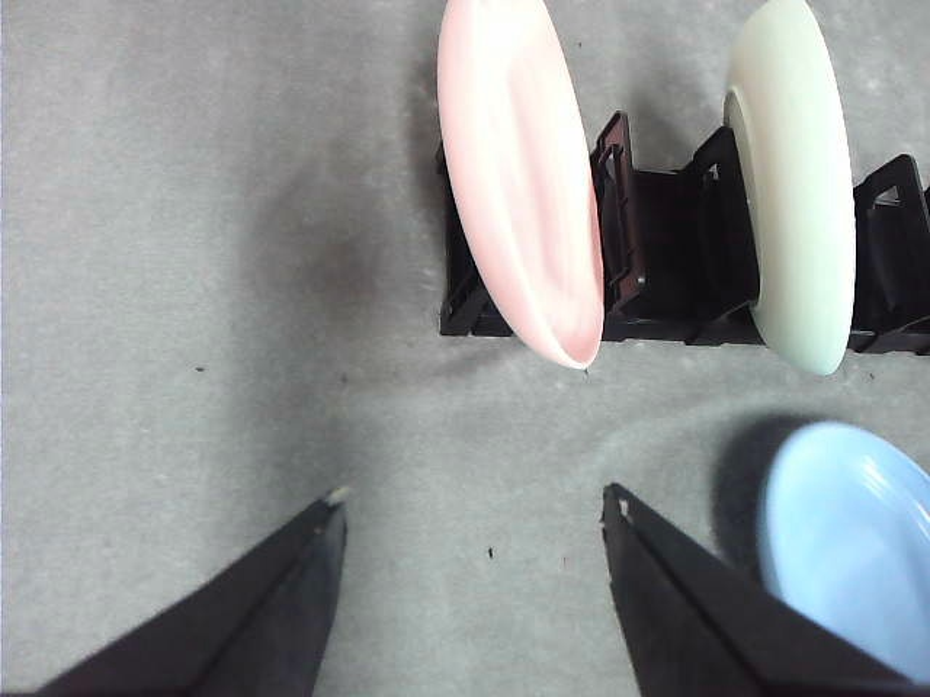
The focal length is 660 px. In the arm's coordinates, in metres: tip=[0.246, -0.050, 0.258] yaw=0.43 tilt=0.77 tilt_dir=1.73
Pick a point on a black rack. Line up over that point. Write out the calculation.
Black rack: pixel (676, 228)
Where the gripper would land: (361, 574)
Error right in the image ≈ 0.191 m
Error up in the image ≈ 0.217 m
Image right, in the arm's axes = (cos(yaw), sin(yaw)) = (cos(0.43), sin(0.43)) = (0.909, 0.417)
Image up, in the arm's axes = (-sin(yaw), cos(yaw)) = (-0.417, 0.909)
Move = error right × image right + error up × image up = 0.191 × (0.909, 0.417) + 0.217 × (-0.417, 0.909) = (0.083, 0.277) m
New position = tip + move = (0.246, -0.050) + (0.083, 0.277) = (0.329, 0.227) m
Distance to move = √(0.083² + 0.277²) = 0.289 m
Lined up before moving (within 0.02 m)? 0.289 ≥ 0.02, so no
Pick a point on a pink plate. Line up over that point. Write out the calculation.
Pink plate: pixel (550, 240)
Where the gripper would land: (361, 574)
Error right in the image ≈ 0.080 m
Error up in the image ≈ 0.163 m
Image right, in the arm's axes = (cos(yaw), sin(yaw)) = (cos(0.43), sin(0.43)) = (0.909, 0.417)
Image up, in the arm's axes = (-sin(yaw), cos(yaw)) = (-0.417, 0.909)
Move = error right × image right + error up × image up = 0.080 × (0.909, 0.417) + 0.163 × (-0.417, 0.909) = (0.005, 0.182) m
New position = tip + move = (0.246, -0.050) + (0.005, 0.182) = (0.251, 0.132) m
Distance to move = √(0.005² + 0.182²) = 0.182 m
Lined up before moving (within 0.02 m)? 0.182 ≥ 0.02, so no
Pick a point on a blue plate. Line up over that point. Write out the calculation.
Blue plate: pixel (844, 511)
Where the gripper would land: (361, 574)
Error right in the image ≈ 0.299 m
Error up in the image ≈ 0.040 m
Image right, in the arm's axes = (cos(yaw), sin(yaw)) = (cos(0.43), sin(0.43)) = (0.909, 0.417)
Image up, in the arm's axes = (-sin(yaw), cos(yaw)) = (-0.417, 0.909)
Move = error right × image right + error up × image up = 0.299 × (0.909, 0.417) + 0.040 × (-0.417, 0.909) = (0.255, 0.161) m
New position = tip + move = (0.246, -0.050) + (0.255, 0.161) = (0.501, 0.111) m
Distance to move = √(0.255² + 0.161²) = 0.302 m
Lined up before moving (within 0.02 m)? 0.302 ≥ 0.02, so no
